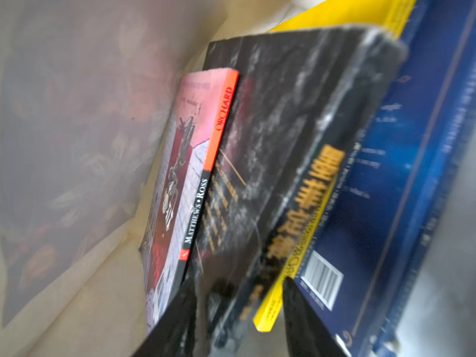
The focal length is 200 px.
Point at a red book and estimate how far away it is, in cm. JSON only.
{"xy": [185, 173], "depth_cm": 12.7}
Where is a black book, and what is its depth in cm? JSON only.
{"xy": [293, 124], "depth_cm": 6.3}
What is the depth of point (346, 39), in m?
0.054
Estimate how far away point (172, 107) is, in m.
0.180
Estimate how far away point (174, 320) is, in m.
0.068
